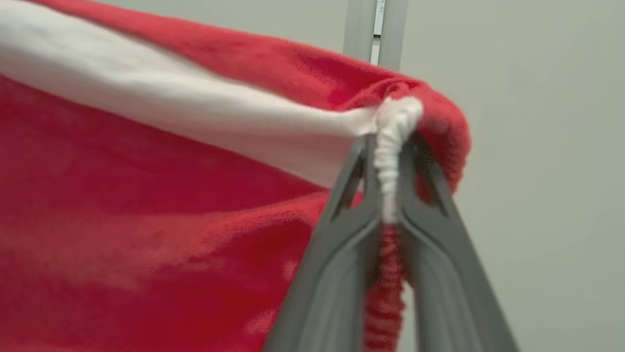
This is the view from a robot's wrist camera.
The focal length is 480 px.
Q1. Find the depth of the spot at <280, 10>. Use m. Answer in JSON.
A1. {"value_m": 0.657}

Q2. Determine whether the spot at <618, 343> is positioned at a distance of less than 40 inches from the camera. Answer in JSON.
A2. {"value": true}

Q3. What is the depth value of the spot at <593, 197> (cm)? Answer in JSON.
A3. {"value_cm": 56.0}

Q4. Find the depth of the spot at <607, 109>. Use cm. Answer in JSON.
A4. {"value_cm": 53.5}

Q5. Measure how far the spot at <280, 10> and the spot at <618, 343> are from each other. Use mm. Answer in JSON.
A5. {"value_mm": 619}

